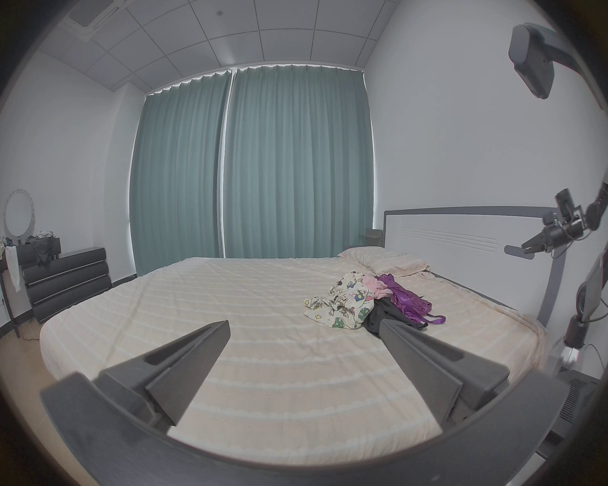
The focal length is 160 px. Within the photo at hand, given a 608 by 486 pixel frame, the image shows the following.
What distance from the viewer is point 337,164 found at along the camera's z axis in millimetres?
1775

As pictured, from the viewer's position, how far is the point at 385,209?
1.583 m

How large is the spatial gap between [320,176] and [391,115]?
1.002m

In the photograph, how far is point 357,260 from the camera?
4.136 ft

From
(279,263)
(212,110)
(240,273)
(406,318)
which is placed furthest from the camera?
(212,110)

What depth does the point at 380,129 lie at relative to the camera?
4.967ft

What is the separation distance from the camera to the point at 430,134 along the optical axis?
2.741 ft

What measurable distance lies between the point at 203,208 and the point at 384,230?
6.684 ft

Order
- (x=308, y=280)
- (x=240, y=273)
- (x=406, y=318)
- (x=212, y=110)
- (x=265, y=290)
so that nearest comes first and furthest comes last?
1. (x=406, y=318)
2. (x=265, y=290)
3. (x=308, y=280)
4. (x=240, y=273)
5. (x=212, y=110)

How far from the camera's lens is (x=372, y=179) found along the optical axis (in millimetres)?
1799

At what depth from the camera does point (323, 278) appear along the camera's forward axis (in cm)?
99.8

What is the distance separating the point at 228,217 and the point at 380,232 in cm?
170.9

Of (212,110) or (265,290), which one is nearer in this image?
(265,290)

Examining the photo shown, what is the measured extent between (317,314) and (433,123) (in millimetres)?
1390

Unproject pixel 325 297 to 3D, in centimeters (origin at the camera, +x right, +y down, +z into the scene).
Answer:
(10.4, 25.5, 74.2)

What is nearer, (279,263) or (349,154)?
(279,263)

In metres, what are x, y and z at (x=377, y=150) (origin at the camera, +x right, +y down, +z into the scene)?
(0.853, -1.065, 1.637)

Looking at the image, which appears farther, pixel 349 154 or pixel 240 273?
pixel 349 154

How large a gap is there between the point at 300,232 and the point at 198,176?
1.422 m

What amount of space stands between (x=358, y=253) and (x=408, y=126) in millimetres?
1185

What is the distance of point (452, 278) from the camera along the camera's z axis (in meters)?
0.737

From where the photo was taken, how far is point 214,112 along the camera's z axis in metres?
1.571

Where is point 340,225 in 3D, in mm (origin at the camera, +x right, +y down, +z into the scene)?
(439, -199, 1892)
